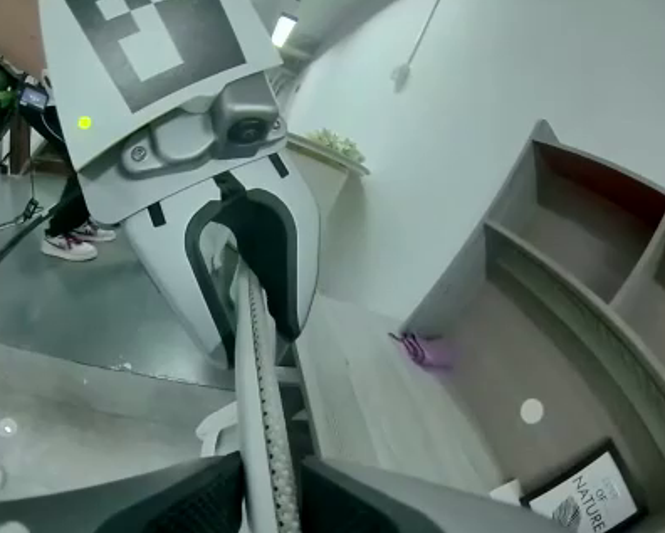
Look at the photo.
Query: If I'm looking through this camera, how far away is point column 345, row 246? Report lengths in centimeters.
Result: Somewhere near 131.9 centimeters.
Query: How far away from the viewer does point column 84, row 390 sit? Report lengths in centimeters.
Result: 53.1 centimeters.
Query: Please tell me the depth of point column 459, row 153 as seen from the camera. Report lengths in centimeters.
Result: Maybe 83.8 centimeters.
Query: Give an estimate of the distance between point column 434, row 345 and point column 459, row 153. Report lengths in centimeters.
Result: About 62.6 centimeters apart.
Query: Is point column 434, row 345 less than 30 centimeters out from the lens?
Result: no
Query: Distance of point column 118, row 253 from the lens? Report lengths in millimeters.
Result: 1046 millimeters.
